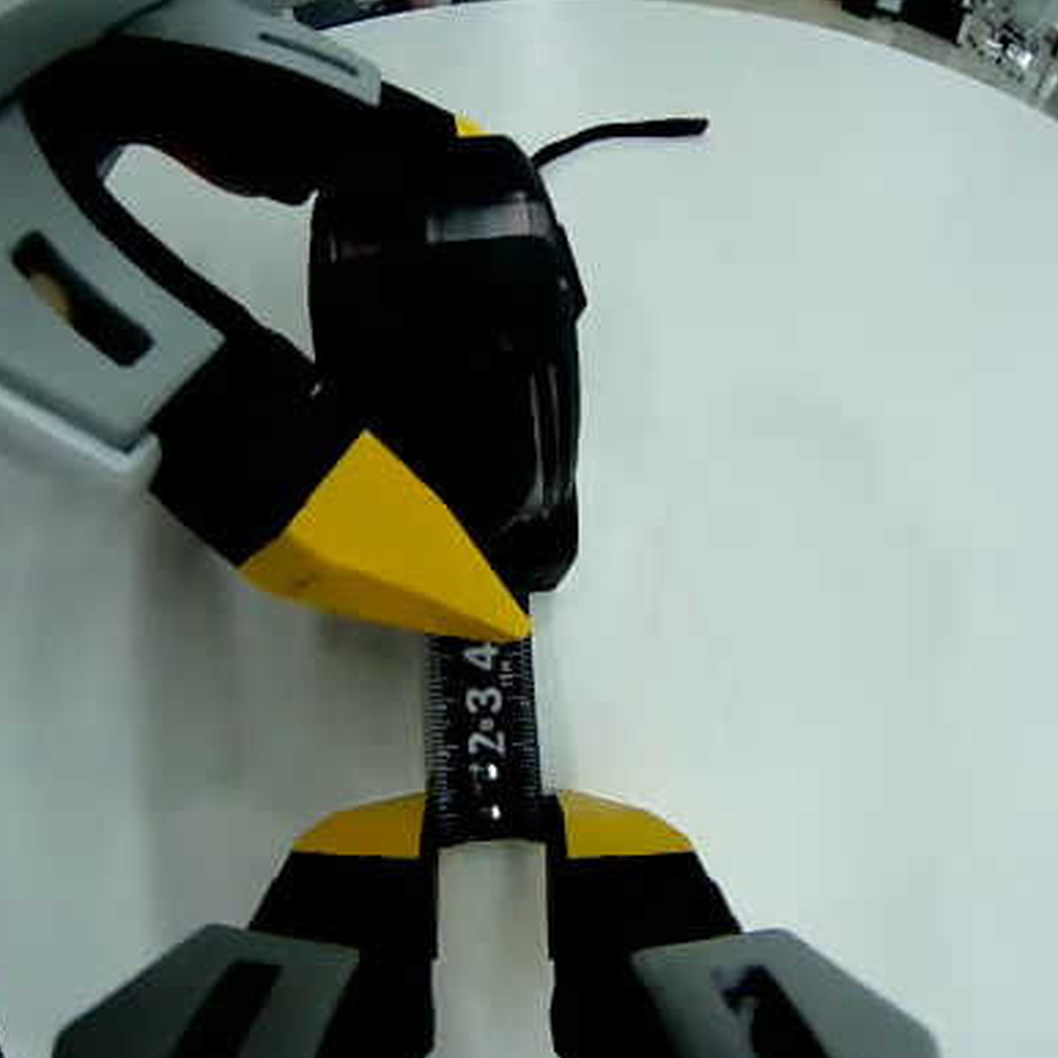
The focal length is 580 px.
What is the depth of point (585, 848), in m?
0.082
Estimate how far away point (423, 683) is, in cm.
13.7
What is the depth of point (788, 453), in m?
0.154
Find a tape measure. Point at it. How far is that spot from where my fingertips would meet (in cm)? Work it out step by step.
Where the fingertips would meet: at (518, 788), depth: about 12.5 cm
Tape measure: at (486, 790), depth: about 11.1 cm
Forward = object depth - fingertip depth = 11.1 - 12.5 = -1.4 cm
Right of the fingertips: about -0.7 cm
Down from the fingertips: about -0.7 cm
Straight-line distance = sqrt(forward^2 + right^2 + down^2) = sqrt((-1.4)^2 + (-0.7)^2 + (-0.7)^2) = 1.7 cm
